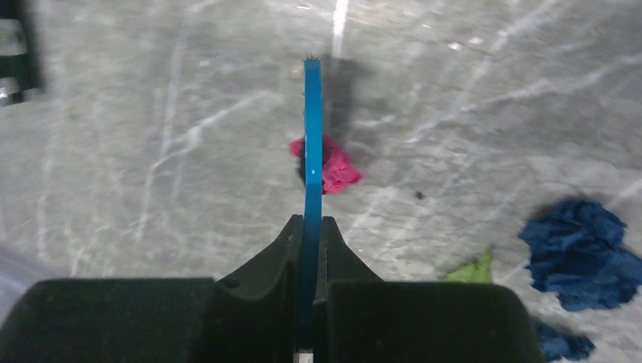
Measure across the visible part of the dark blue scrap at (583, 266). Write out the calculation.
Real size ~ 6.6 cm
Opposite edges: (556, 205), (603, 309)
Size in pixels = sqrt((603 - 556)**2 + (309 - 205)**2) = 114 px
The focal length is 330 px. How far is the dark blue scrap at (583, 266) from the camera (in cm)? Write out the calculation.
Distance = focal length * real size / size in pixels = 330 * 6.6 / 114 = 19.1 cm
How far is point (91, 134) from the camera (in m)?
0.319
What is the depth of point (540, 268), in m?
0.191
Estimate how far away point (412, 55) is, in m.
0.192
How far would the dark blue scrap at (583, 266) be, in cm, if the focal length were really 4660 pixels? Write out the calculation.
Distance = focal length * real size / size in pixels = 4660 * 6.6 / 114 = 269.8 cm
